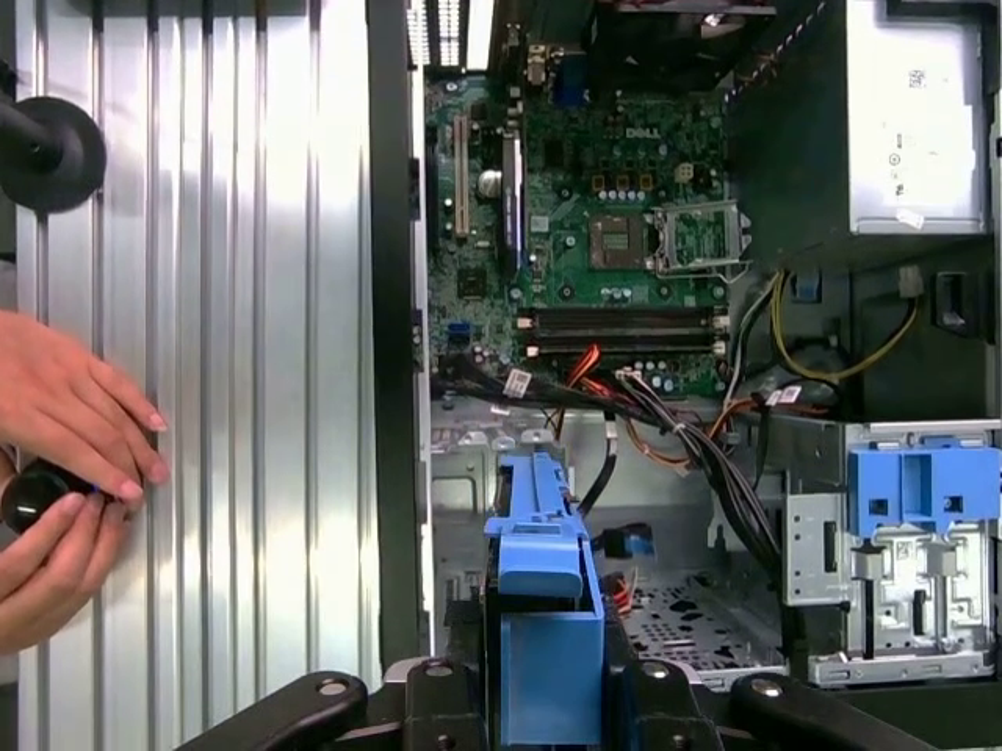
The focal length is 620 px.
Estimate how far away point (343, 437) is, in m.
0.47
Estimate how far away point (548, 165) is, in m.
0.47
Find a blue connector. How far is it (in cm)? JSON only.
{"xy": [933, 485], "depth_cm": 32.8}
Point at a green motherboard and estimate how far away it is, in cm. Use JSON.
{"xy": [628, 222], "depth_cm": 46.8}
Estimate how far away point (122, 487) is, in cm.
41.8
